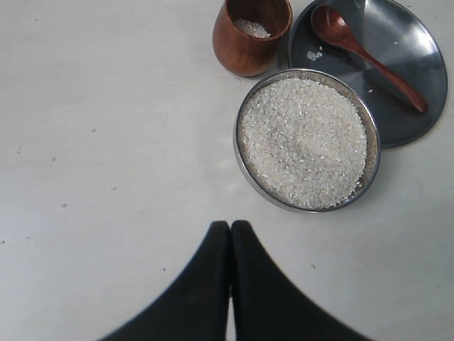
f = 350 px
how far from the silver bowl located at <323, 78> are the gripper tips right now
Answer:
approximately 26.4cm
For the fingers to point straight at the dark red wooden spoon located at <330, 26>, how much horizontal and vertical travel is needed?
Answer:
right: 12.2cm and up: 6.8cm
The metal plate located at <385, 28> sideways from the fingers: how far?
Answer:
right: 19.8cm
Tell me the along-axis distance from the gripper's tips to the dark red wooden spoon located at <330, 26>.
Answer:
approximately 34.6cm
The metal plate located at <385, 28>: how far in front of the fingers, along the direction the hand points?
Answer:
approximately 37.0cm
